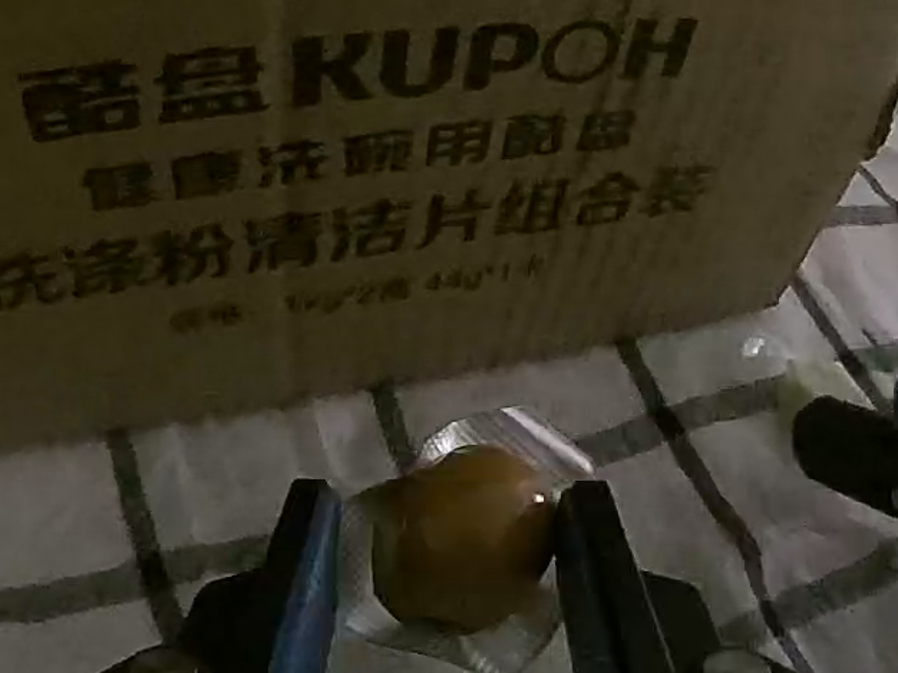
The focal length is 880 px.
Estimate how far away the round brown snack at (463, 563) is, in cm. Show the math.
Physical size ≈ 2.6 cm
Endpoints: (456, 452), (468, 631)
Apparent size = √((468 − 456)² + (631 − 452)²) = 179 px
Depth = focal length × physical size ÷ apparent size = 880 × 2.6 ÷ 179 = 12.8 cm
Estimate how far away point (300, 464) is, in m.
0.18
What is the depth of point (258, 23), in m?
0.11
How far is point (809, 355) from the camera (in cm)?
21.7
